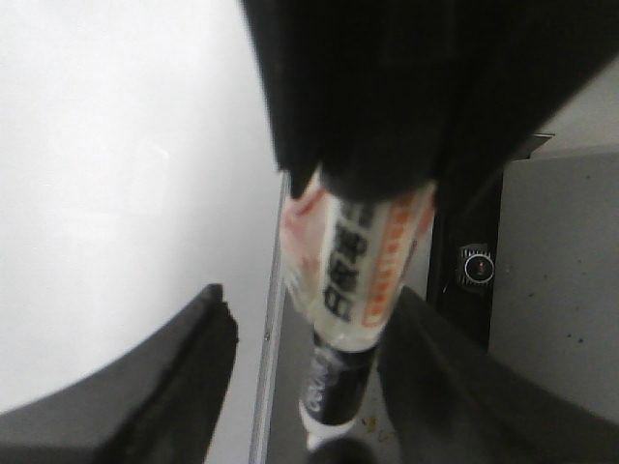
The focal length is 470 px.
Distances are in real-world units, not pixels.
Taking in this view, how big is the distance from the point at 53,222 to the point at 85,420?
0.221m

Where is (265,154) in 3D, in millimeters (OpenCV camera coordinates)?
(-36, -45, 381)

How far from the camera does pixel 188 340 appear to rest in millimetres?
89

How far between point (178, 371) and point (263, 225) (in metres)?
0.303

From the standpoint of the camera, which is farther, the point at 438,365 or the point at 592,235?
the point at 592,235

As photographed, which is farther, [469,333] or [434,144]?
[469,333]

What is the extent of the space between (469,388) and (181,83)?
0.286m

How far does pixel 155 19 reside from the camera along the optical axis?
0.298m

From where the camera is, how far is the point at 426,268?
3.232 ft

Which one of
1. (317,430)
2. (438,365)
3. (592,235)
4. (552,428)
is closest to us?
(552,428)

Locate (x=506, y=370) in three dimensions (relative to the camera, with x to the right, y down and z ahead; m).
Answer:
(0.033, 0.027, 0.081)

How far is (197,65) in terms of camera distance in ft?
1.066

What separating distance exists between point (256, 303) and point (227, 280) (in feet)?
0.122

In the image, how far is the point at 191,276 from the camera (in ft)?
1.067

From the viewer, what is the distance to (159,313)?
30.5cm

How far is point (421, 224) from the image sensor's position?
0.083m

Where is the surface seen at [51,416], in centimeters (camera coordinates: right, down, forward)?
(-3.4, 2.7, 6.4)

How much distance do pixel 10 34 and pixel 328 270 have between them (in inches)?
9.13

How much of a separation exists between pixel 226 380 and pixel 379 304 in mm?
45

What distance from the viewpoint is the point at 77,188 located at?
0.264 meters

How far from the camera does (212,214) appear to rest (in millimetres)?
338

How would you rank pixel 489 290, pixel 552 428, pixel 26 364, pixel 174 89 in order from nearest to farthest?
1. pixel 552 428
2. pixel 26 364
3. pixel 174 89
4. pixel 489 290

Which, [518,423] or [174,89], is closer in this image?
[518,423]
